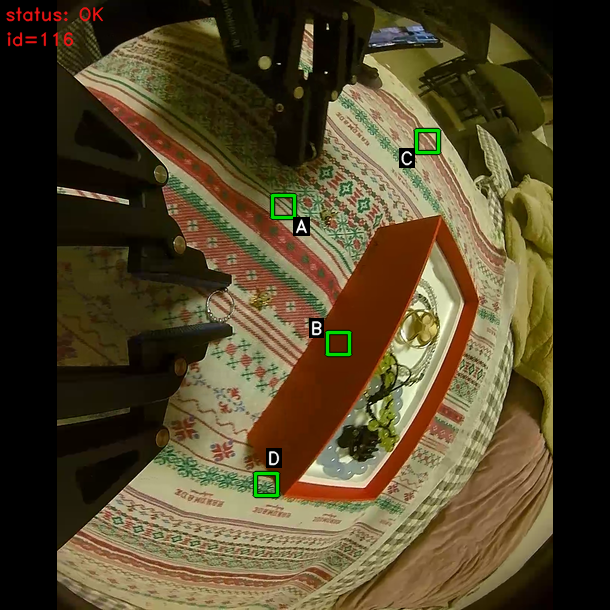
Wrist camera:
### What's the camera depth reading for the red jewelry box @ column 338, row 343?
About 0.124 m.

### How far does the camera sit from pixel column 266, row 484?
About 0.141 m.

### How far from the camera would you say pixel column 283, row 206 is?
About 0.134 m.

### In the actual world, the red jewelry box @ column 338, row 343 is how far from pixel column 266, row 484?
About 0.124 m.

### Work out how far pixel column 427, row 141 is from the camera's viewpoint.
About 0.225 m.

